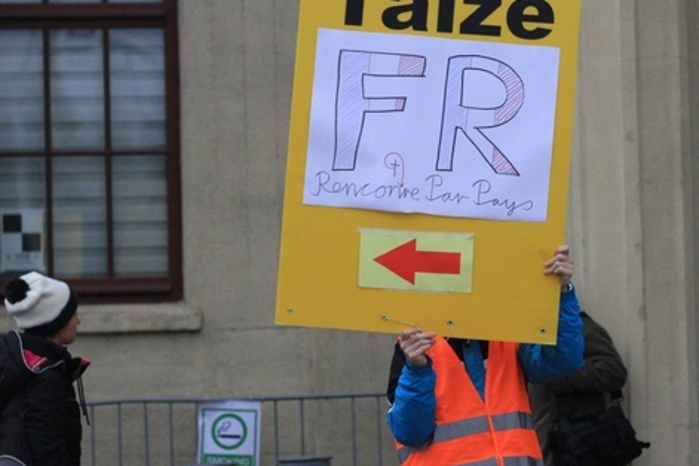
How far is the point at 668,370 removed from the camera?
8.00 meters

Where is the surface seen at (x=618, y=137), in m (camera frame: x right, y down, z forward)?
(1.30, -0.46, 8.01)

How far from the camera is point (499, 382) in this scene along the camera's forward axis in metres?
5.47

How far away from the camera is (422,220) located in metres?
5.26

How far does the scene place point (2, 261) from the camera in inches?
380

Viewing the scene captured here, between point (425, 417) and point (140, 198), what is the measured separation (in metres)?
4.74

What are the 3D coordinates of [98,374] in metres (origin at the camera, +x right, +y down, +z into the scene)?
(-1.41, 0.80, 9.44)

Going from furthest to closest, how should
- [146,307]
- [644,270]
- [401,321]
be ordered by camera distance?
1. [146,307]
2. [644,270]
3. [401,321]

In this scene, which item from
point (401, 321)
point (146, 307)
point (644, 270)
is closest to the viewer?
point (401, 321)

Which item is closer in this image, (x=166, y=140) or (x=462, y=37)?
(x=462, y=37)

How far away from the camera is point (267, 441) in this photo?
9478 millimetres

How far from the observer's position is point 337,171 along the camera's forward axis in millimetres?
5260

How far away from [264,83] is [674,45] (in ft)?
8.46

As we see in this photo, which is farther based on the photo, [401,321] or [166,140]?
[166,140]

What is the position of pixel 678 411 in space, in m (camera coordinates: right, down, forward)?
(1.59, 0.86, 8.00)

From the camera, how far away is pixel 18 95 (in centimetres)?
969

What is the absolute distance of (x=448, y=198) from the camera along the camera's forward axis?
5.28 metres

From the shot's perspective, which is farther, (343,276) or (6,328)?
(6,328)

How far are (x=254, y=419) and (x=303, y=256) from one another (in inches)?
165

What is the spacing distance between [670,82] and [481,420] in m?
3.16

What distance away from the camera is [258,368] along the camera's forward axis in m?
9.53

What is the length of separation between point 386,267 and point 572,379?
270cm

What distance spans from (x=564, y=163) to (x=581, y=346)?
1.97ft
